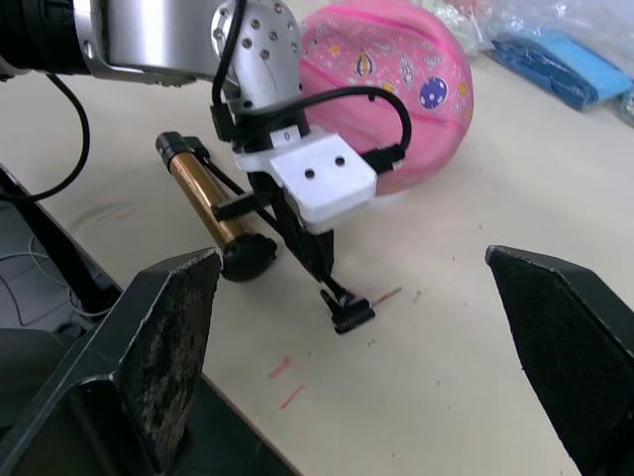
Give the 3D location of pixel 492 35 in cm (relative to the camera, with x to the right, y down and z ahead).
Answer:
(26.6, -30.4, 58.8)

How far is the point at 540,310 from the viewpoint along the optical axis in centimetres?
7.9

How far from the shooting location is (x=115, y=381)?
2.15 inches

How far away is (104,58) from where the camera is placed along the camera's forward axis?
212mm

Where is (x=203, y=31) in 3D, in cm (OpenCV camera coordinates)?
(-6.5, -11.4, 21.6)

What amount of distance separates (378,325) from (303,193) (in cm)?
13.2

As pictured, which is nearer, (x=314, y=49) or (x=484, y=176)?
(x=314, y=49)

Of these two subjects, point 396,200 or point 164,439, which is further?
point 396,200

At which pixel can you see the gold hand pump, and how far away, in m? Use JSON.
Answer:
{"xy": [204, 193], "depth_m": 0.323}

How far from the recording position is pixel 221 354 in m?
0.27

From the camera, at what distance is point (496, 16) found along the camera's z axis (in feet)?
1.94

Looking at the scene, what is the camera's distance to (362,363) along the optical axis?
274 millimetres

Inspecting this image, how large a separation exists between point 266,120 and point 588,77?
20.51 inches

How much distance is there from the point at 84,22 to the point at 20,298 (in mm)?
1036

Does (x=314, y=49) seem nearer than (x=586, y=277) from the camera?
No

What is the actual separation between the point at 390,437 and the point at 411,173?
19.7cm

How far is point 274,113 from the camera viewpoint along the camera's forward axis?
0.774 feet

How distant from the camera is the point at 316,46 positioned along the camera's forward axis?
336 mm
